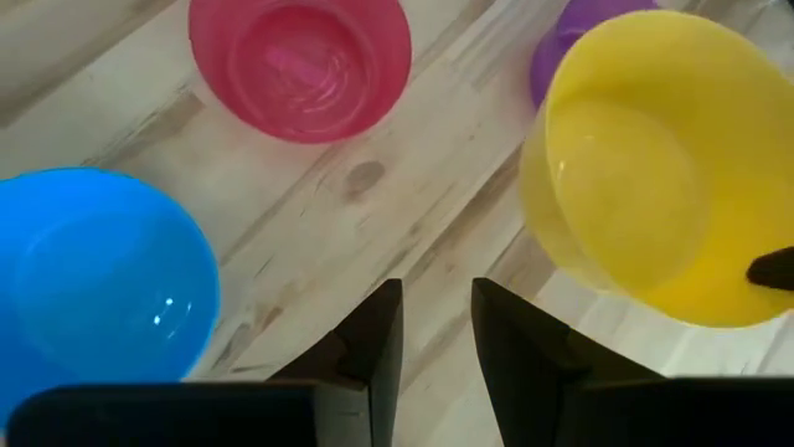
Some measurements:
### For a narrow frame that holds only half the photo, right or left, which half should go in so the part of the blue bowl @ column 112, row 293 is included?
left

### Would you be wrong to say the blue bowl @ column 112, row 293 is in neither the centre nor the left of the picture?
yes

